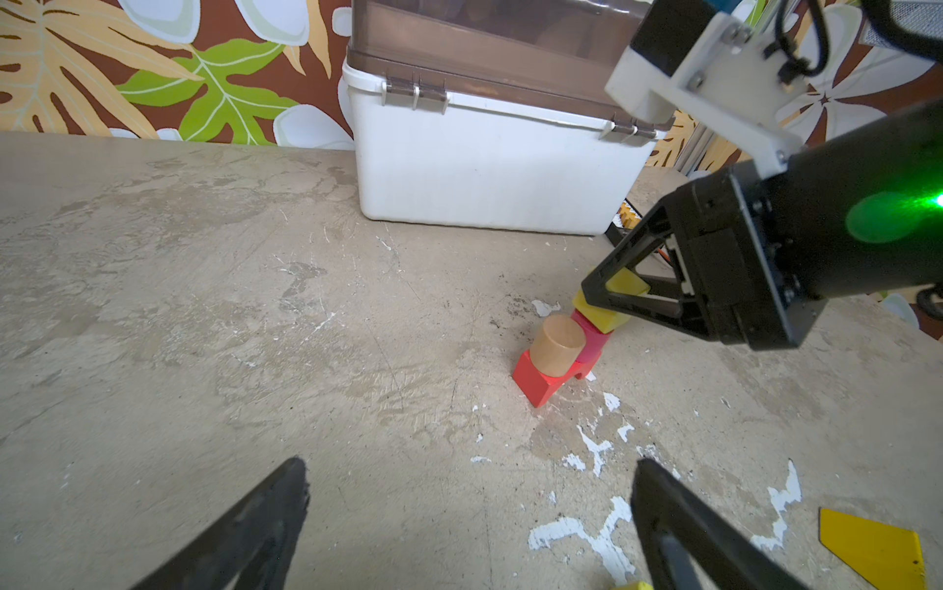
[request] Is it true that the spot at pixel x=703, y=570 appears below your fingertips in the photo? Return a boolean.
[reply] True.
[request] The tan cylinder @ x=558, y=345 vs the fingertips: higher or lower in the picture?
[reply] Higher.
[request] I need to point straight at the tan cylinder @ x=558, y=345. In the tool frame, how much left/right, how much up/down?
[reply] Right: 5.8 centimeters, down: 3.5 centimeters.
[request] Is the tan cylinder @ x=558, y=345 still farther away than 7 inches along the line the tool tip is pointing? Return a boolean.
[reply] False
